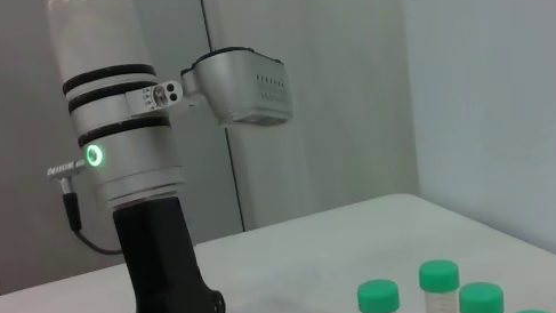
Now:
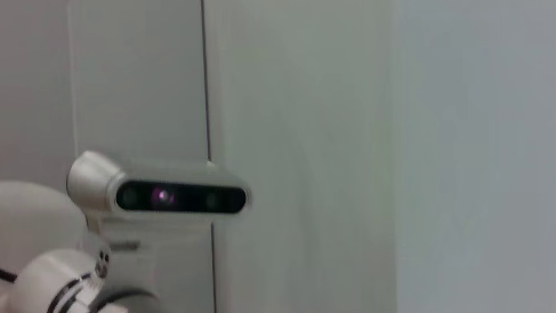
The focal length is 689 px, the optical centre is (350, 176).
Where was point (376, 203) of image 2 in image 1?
out of view
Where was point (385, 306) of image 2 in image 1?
[393, 90]
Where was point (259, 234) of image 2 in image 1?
[259, 39]
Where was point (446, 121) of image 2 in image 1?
out of view
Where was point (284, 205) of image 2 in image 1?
[280, 3]
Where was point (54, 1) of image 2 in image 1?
out of view
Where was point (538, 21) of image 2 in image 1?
out of view
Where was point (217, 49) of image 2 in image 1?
out of view
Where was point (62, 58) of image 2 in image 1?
out of view
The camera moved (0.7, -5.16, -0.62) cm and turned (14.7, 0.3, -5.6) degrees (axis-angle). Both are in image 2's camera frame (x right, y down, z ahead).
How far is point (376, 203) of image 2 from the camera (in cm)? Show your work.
Match in image 1: out of view, so can't triangulate
Estimated depth ≈ 103.1 cm
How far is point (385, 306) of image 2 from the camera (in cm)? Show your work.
Match in image 1: (393, 90)
Lens distortion: small
With the camera's turn undone = (393, 90) rotated by (-14.7, -0.3, 5.6) degrees = (389, 272)
Shift in y = 272 − 306 = -34 px
Pixels from centre = 272 − 176 = 96 px
Depth = (focal length × move down − pixels from centre × move ahead) / shift = (689 × (-5.16) − 96 × (-0.62)) / (-34) = (-3555.24 − (-59.52)) / (-34) = -3495.72 / (-34) = 102.8 cm
